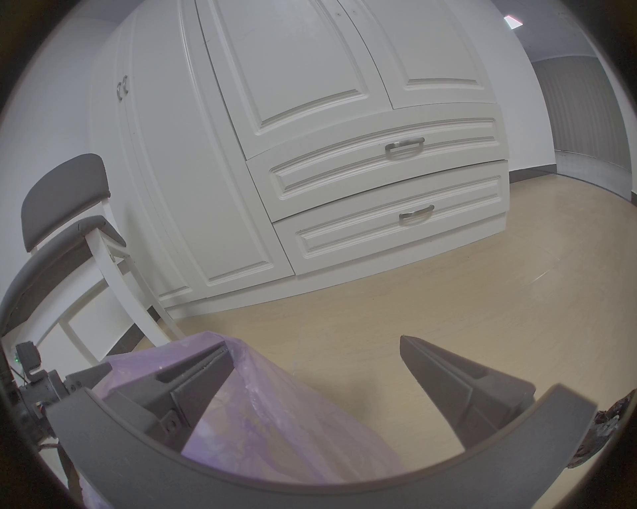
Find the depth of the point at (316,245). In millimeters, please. 498 mm
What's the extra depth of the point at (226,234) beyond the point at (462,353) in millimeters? 264 mm
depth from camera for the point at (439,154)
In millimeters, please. 359 mm
